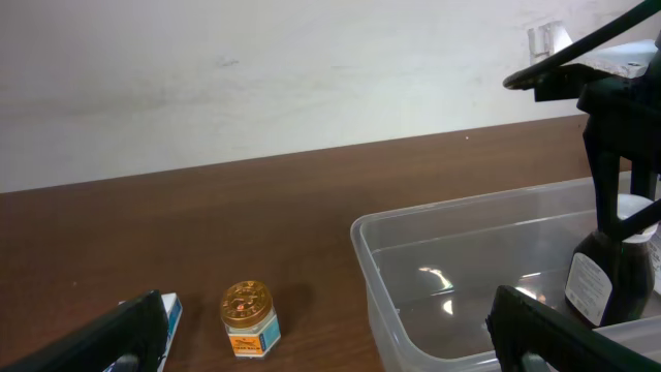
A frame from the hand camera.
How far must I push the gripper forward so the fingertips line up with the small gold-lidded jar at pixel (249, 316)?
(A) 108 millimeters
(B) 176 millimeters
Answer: (A) 108 millimeters
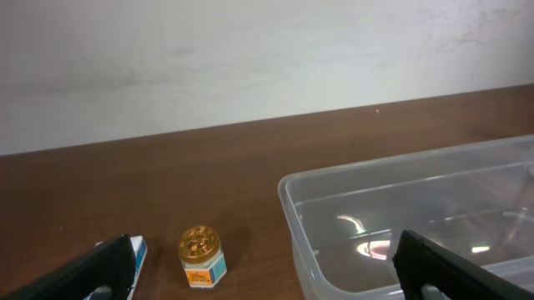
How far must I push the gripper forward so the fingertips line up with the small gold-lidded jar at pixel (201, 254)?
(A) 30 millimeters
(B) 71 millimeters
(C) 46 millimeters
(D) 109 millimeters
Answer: (D) 109 millimeters
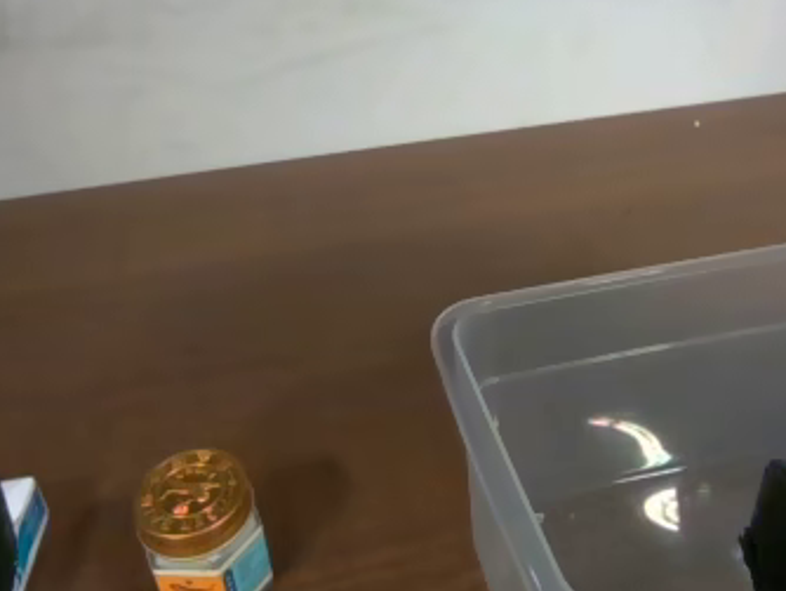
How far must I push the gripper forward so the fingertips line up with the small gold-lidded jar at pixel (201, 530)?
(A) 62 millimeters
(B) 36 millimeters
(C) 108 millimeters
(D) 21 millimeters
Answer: (C) 108 millimeters
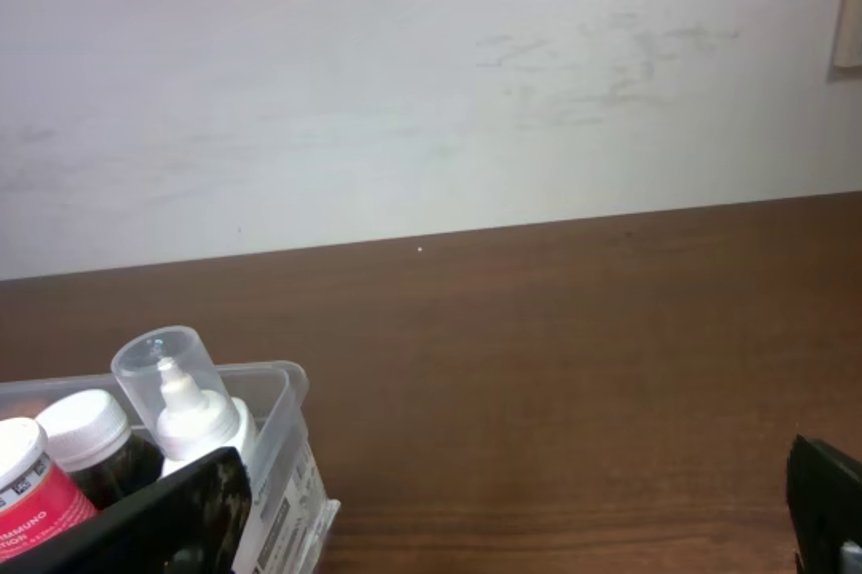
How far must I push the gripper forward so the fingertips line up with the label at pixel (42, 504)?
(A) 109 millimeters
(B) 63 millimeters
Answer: (B) 63 millimeters
